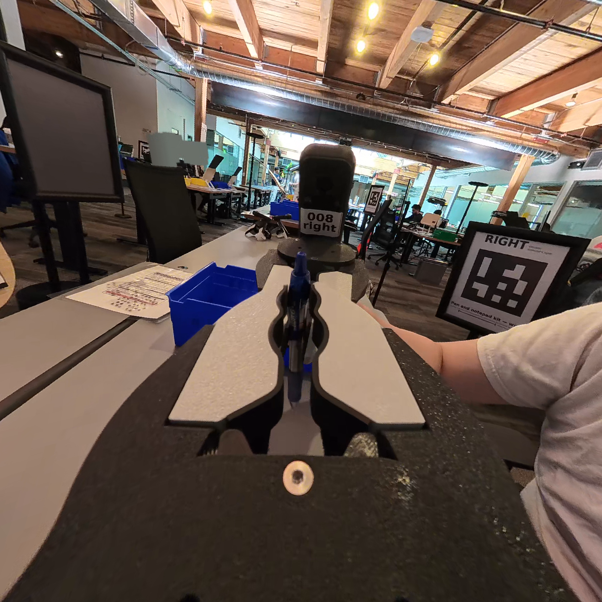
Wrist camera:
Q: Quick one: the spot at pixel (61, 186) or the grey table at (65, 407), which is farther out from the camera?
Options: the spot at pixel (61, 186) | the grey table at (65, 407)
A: the spot at pixel (61, 186)
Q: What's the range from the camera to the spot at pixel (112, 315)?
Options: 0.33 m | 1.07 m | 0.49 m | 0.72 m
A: 0.49 m
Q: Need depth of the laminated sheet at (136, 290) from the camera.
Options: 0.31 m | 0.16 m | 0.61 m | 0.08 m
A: 0.61 m
